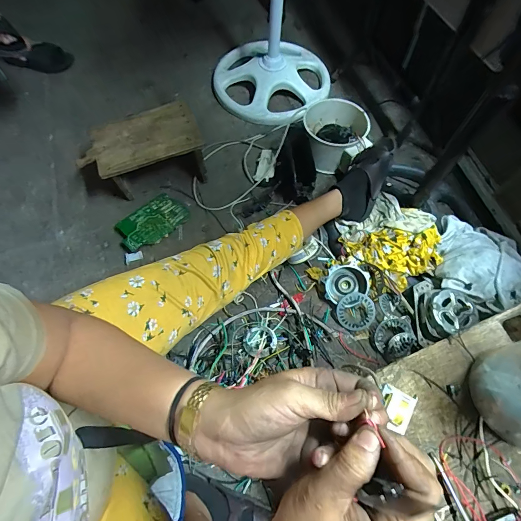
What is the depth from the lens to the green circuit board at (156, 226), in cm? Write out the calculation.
Edges: (123, 246), (184, 205)
Physical span across the line of sight ≈ 20.8 cm
Apparent span = sqrt((184 - 123)^2 + (246 - 205)^2) = 73 px
Focal length ≈ 330 px
Distance from the camera = focal length * physical span / apparent span = 330 * 20.8 / 73 = 94.0 cm
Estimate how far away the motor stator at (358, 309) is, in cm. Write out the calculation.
Edges: (355, 291), (355, 332)
Physical span across the line of sight ≈ 10.2 cm
Apparent span = 332 - 291 = 41 px
Distance from the camera = focal length * physical span / apparent span = 330 * 10.2 / 41 = 82.1 cm
